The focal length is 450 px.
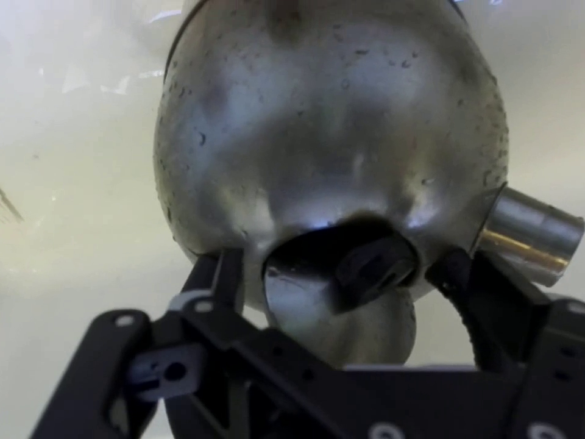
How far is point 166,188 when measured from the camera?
0.551 feet

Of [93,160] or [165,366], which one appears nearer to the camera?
[165,366]

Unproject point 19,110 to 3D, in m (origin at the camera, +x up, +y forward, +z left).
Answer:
(0.069, 0.278, 0.174)

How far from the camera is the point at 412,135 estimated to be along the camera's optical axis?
14.7cm

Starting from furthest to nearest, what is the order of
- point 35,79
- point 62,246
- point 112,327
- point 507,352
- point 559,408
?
point 62,246 → point 35,79 → point 507,352 → point 112,327 → point 559,408

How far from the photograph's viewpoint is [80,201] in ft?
1.125

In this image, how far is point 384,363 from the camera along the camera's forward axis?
0.554ft

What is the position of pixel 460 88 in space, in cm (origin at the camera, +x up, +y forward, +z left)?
(4.4, 15.3, -5.6)

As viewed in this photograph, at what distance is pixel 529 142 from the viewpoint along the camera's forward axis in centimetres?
32.1

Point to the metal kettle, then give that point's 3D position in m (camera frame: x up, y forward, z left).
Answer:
(330, 134), at (0.027, 0.143, -0.012)

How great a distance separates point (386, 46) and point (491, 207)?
0.075 m

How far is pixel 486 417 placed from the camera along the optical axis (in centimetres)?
8.4

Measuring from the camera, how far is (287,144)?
0.472 ft

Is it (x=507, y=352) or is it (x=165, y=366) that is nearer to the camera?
(x=165, y=366)

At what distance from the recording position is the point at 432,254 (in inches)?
6.59

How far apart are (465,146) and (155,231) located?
0.919 ft

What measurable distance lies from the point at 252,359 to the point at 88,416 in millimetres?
31

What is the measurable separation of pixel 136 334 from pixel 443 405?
0.067m
